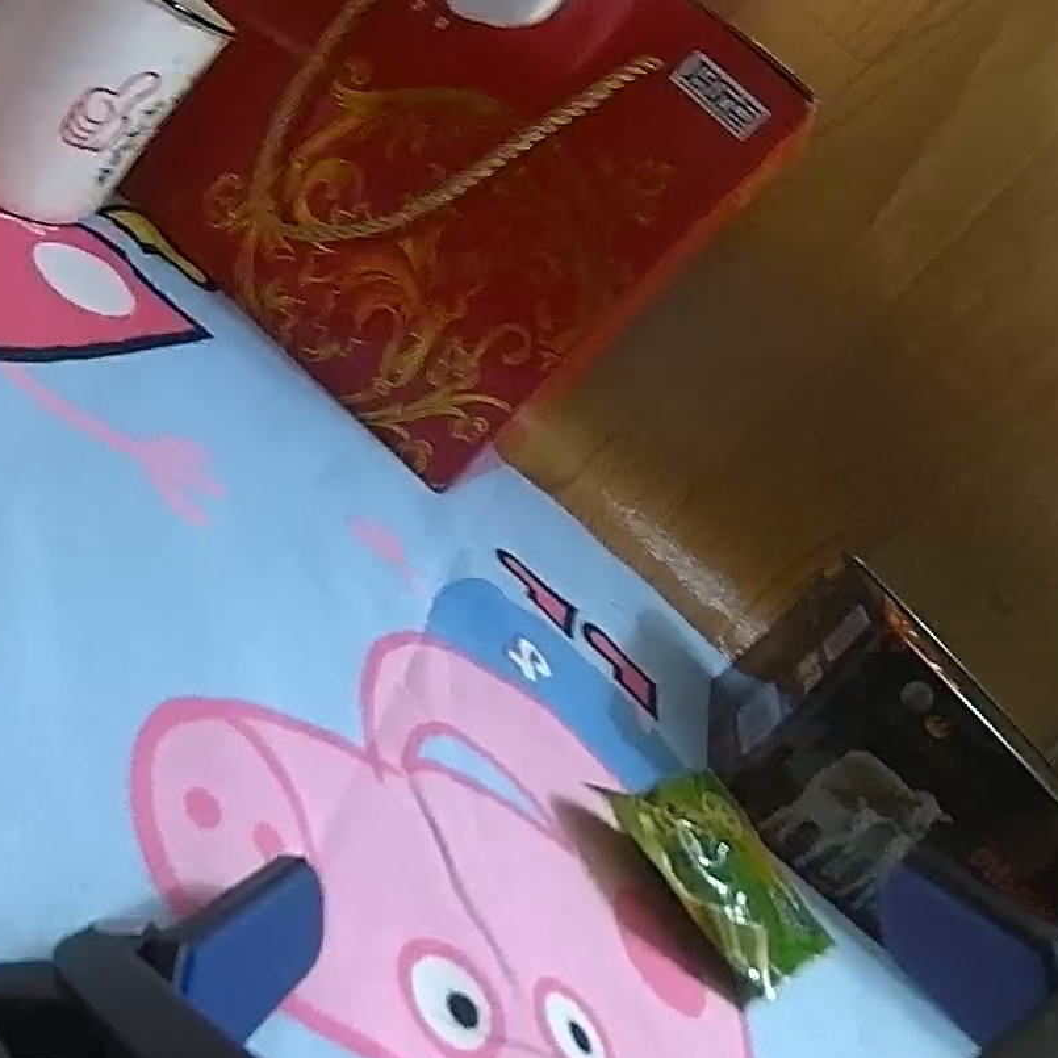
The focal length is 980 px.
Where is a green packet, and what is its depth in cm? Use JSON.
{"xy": [716, 881], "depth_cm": 24.6}
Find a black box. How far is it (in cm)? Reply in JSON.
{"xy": [908, 774], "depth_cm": 30.9}
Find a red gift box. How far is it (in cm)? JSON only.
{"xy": [489, 212], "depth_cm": 31.1}
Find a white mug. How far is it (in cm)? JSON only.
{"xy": [66, 87], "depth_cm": 21.7}
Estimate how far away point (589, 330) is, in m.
0.323
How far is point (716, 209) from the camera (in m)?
0.308
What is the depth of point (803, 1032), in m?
0.242
